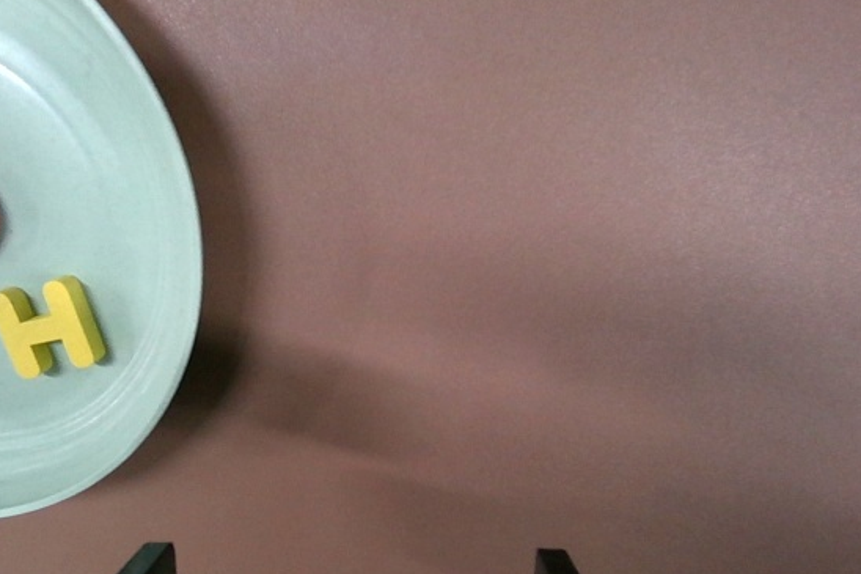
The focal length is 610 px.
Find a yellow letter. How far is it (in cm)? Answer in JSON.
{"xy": [29, 332], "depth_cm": 20.6}
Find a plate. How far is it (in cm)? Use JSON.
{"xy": [18, 82], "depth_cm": 19.0}
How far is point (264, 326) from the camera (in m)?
0.21
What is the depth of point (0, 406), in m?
0.22
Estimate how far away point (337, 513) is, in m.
0.24
